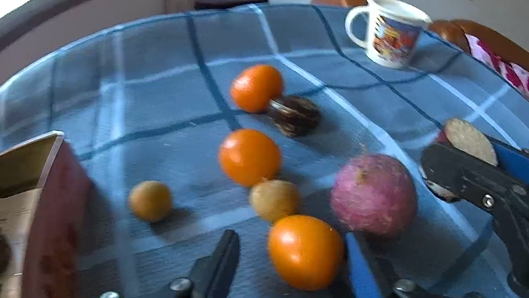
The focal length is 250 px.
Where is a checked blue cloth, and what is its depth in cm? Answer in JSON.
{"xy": [139, 98], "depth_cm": 21.9}
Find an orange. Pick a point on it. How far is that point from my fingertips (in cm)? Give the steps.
Where the fingertips would meet: pixel (289, 236), depth: about 13.1 cm
Orange: pixel (304, 247), depth: about 10.7 cm
Ahead = object depth - fingertip depth = 10.7 - 13.1 = -2.4 cm
Right of the fingertips: about 0.7 cm
Down from the fingertips: about -0.1 cm
Distance = sqrt(ahead^2 + right^2 + down^2) = sqrt((-2.4)^2 + 0.7^2 + (-0.1)^2) = 2.5 cm
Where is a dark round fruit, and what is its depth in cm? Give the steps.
Position in the image: (295, 114)
Edge pixels: (280, 96), (309, 132)
Span in the image = sqrt((309 - 280)^2 + (132 - 96)^2) = 46 px
True span: about 3.6 cm
Distance from the camera = focal length * true span / span in the image = 250 * 3.6 / 46 = 19.6 cm
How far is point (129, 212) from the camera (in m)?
0.138
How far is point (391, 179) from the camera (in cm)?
11.7
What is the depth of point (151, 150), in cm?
17.6
